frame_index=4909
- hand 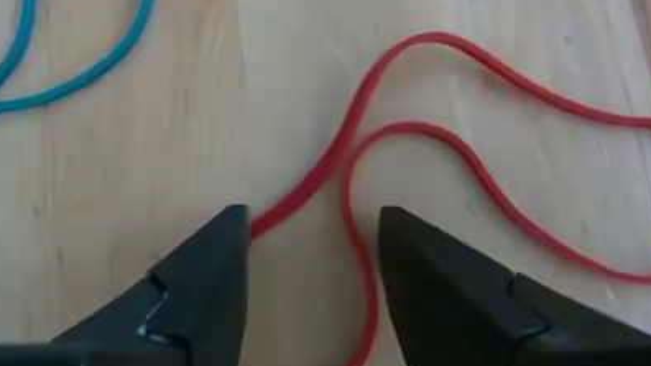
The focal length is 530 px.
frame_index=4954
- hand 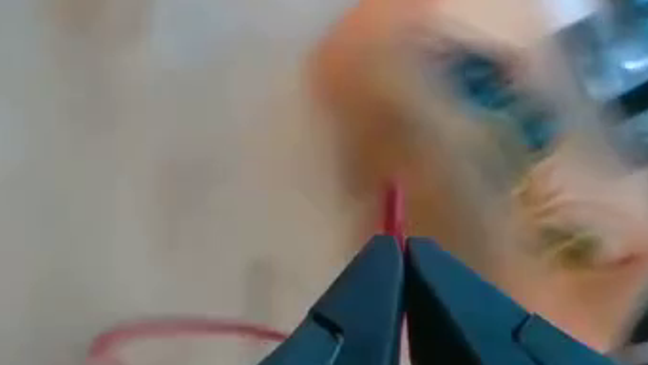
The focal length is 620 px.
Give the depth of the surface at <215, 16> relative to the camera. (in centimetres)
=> 26.9
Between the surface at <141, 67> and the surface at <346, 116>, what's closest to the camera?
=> surface at <141, 67>
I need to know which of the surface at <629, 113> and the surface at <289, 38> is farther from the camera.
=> surface at <629, 113>
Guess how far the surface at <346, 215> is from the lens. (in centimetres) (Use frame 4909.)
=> 11.3
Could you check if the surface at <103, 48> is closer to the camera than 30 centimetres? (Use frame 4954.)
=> Yes
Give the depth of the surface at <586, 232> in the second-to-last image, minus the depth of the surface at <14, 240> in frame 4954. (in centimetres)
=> -7.5
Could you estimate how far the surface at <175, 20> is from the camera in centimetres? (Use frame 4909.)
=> 11.6
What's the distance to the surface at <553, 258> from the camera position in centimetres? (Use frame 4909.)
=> 11.5
